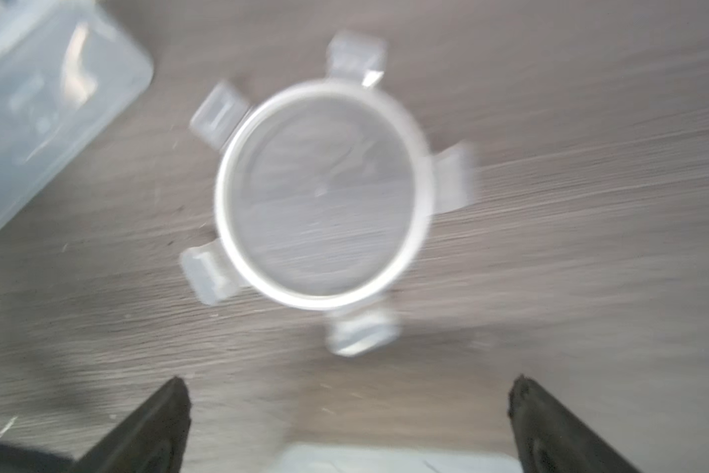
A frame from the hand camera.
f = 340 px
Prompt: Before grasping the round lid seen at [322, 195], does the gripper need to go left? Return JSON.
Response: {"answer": true}

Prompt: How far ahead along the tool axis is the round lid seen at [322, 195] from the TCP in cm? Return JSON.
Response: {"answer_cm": 15.5}

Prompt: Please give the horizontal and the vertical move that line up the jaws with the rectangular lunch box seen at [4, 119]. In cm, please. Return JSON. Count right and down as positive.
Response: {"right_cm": -22.9, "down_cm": -3.8}

